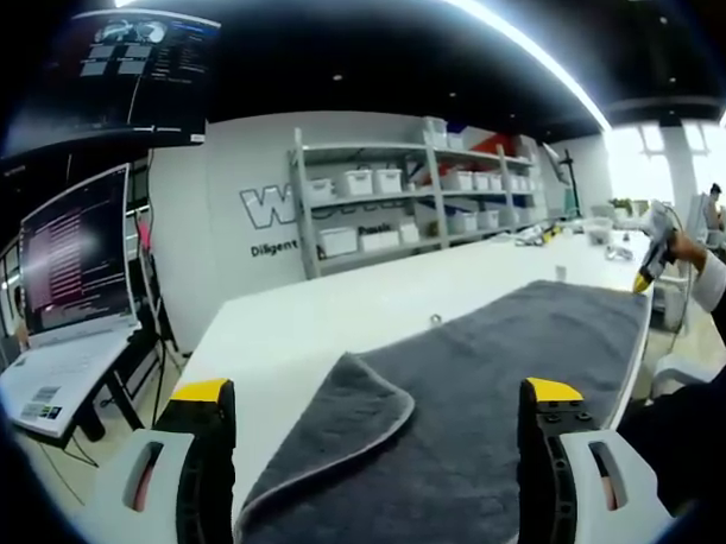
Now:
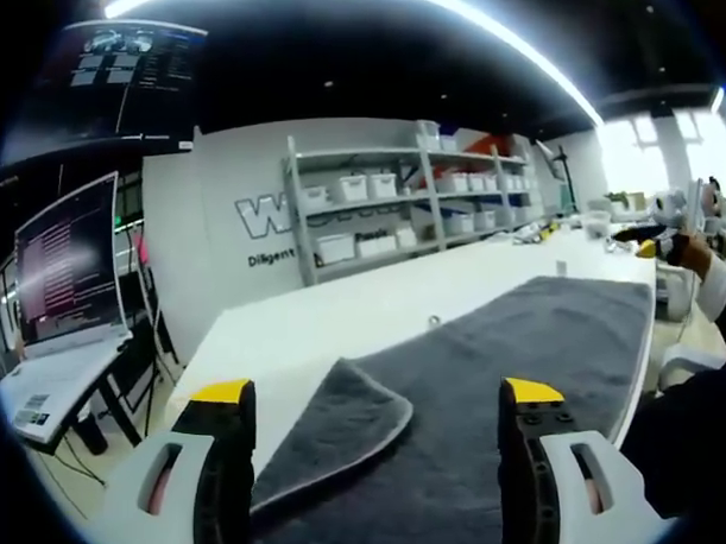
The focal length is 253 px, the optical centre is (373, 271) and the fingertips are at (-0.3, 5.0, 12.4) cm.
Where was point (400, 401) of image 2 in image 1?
[402, 395]
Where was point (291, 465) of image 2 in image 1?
[299, 453]
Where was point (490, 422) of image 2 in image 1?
[487, 418]
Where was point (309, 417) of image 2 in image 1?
[315, 409]
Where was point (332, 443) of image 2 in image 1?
[337, 433]
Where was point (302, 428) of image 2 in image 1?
[309, 419]
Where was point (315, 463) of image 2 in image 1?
[322, 452]
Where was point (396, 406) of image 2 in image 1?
[398, 400]
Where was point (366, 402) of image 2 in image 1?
[370, 395]
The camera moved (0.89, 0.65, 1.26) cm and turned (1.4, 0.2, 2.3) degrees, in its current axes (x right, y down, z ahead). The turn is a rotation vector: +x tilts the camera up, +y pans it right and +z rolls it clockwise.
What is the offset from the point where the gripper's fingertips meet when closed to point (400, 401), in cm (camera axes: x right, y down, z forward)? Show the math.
In image 1: (402, 395)
Lens distortion: small
Corrected for the turn = (402, 395) rotated by (-1.4, -0.2, -2.3) degrees = (407, 401)
Disparity in x = 407 - 400 = 7 px, too small to triangulate
Depth by eye ≈ 23.1 cm
Right of the camera ≈ 2.8 cm
Down from the camera ≈ 13.1 cm
Offset = (right, down, depth) - fingertips = (2.8, 13.1, 23.1) - (-0.3, 5.0, 12.4) = (3.1, 8.1, 10.7) cm
Would closing now pinch that exact spot? no
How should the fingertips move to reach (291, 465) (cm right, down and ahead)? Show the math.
In image 1: (299, 453)
Lens distortion: too large to triangulate
Depth by eye ≈ 16.0 cm
Right of the camera ≈ -6.9 cm
Down from the camera ≈ 16.5 cm
Offset = (right, down, depth) - fingertips = (-6.9, 16.5, 16.0) - (-0.3, 5.0, 12.4) = (-6.6, 11.5, 3.6) cm
Would closing now pinch that exact spot? no
